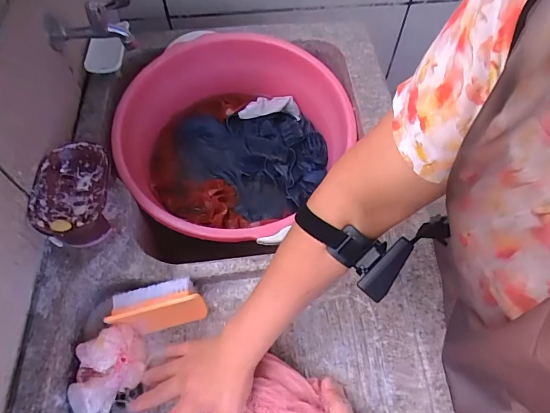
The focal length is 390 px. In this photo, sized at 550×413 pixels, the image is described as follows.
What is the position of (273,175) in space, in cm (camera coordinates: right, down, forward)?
(-0.4, -6.1, 77.2)

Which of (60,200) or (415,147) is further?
(60,200)

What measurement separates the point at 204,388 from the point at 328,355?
0.548 feet

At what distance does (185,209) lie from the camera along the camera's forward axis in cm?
72.7

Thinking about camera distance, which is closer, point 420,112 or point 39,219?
point 420,112

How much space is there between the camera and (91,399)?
1.603 ft

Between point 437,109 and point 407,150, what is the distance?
0.039m

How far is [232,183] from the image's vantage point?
2.534 feet

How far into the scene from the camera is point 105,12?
59.7 cm

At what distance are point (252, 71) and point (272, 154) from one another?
209 mm

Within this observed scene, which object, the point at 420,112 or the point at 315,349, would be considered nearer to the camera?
the point at 420,112

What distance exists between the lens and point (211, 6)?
127.8 cm

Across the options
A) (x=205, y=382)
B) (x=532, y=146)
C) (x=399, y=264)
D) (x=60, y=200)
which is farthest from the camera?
(x=60, y=200)

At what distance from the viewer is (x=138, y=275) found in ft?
1.846

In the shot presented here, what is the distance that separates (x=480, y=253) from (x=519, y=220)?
38mm

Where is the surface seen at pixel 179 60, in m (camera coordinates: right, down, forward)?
(-0.196, -0.299, 0.787)

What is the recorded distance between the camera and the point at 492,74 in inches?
9.22

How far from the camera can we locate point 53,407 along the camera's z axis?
0.463 metres

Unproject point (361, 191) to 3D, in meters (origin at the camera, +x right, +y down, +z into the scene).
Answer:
(0.081, -0.014, 0.363)

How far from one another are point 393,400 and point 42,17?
72.7 cm

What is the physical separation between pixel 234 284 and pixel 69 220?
25.1 cm

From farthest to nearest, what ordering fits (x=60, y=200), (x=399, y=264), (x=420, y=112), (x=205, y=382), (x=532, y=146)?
(x=60, y=200)
(x=205, y=382)
(x=399, y=264)
(x=420, y=112)
(x=532, y=146)

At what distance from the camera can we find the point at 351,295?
54.4cm
